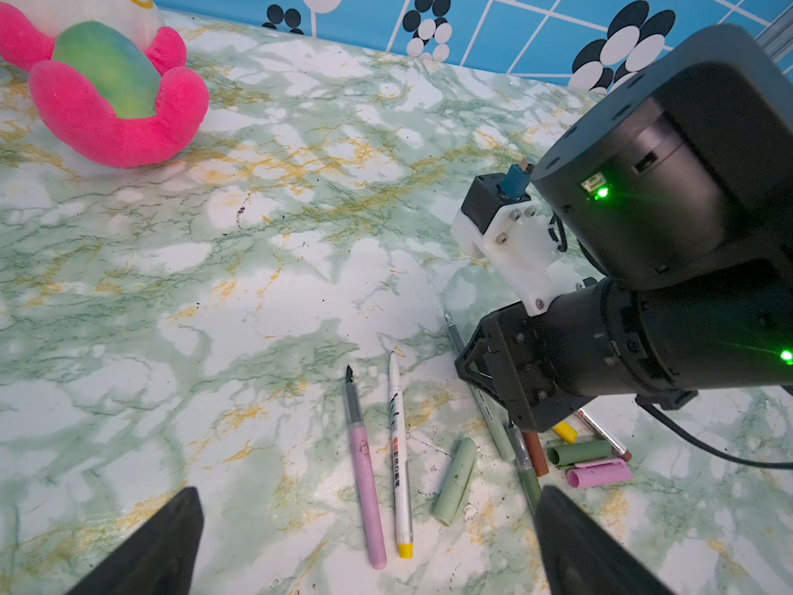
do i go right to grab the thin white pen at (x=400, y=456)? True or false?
true

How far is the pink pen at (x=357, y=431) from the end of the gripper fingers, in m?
approx. 0.16m

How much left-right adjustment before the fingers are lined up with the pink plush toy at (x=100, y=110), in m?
left by 0.18m

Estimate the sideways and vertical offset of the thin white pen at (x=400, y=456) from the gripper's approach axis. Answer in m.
right by 0.03m / down by 0.12m

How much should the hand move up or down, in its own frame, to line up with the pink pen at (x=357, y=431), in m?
down by 0.10m

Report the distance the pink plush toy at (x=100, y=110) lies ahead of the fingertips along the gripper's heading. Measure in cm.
approx. 21cm

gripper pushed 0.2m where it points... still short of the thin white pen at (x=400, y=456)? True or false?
false

